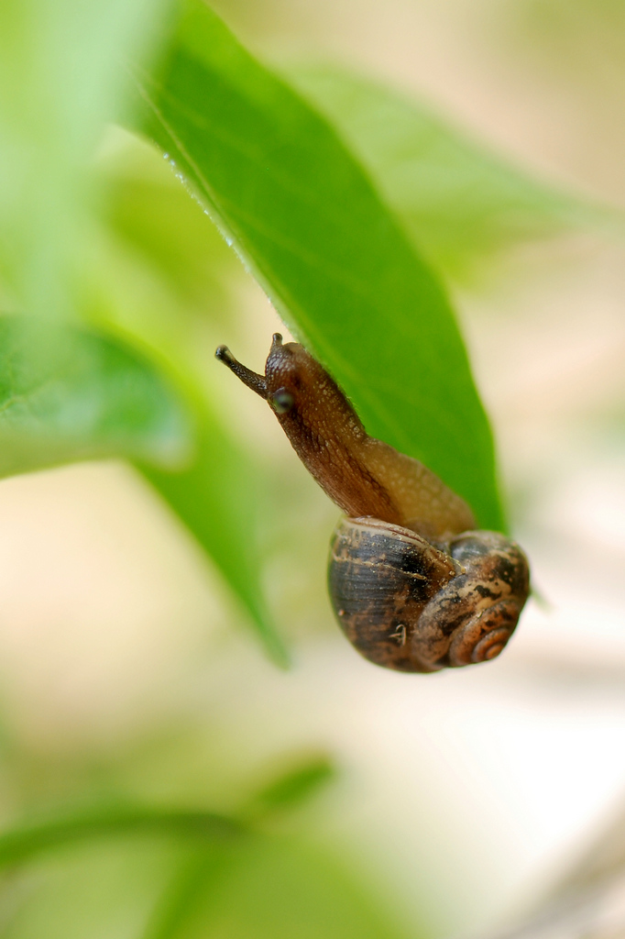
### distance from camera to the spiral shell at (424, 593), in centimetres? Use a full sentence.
The camera's distance to the spiral shell at (424, 593) comes out to 11.9 centimetres.

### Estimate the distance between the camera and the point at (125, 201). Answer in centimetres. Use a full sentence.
The camera is separated from the point at (125, 201) by 13.5 centimetres.

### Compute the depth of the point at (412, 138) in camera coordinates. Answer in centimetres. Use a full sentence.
The depth of the point at (412, 138) is 12.7 centimetres.

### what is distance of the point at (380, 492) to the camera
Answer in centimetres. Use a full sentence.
The picture puts the point at (380, 492) at a depth of 12.1 centimetres.

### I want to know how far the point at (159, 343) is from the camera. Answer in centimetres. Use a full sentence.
Judging by eye, the point at (159, 343) is 13.3 centimetres from the camera.

